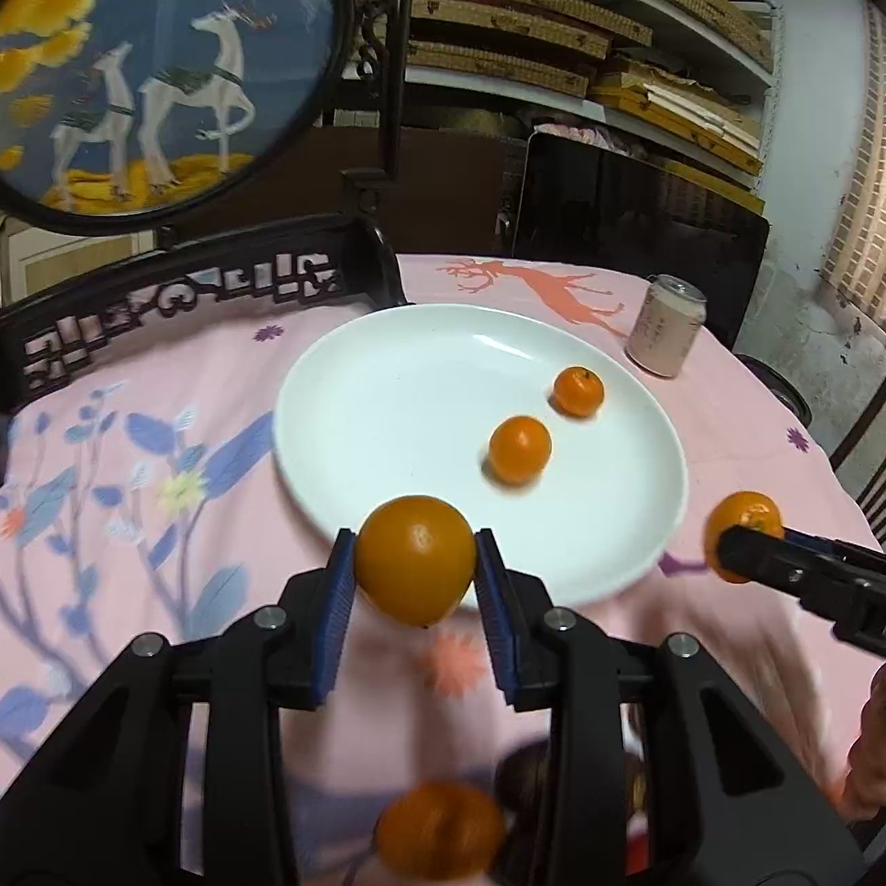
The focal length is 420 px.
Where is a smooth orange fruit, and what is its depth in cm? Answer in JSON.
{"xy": [414, 546], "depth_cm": 10.5}
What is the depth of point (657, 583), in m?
0.202
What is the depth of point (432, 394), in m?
0.296
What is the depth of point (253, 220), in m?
0.906
